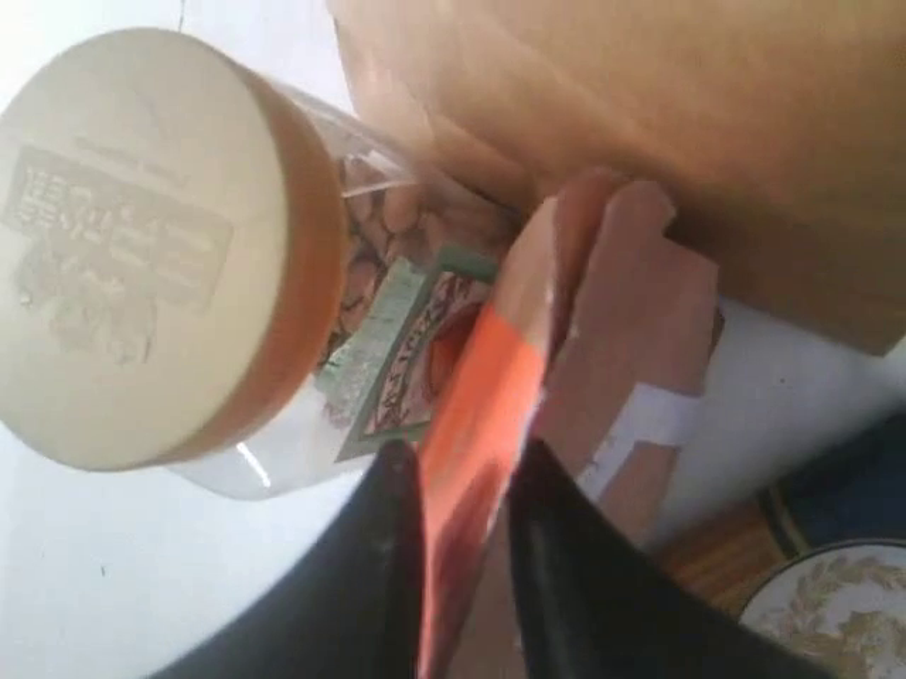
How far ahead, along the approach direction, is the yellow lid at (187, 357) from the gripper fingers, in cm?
About 1.2 centimeters.

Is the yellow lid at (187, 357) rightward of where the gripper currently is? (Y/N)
N.

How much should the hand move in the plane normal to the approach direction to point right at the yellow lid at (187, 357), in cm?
Left: 4.8 centimeters and up: 2.1 centimeters.

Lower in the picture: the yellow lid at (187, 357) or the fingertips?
The fingertips.

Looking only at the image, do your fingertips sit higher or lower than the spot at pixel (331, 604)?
Higher.

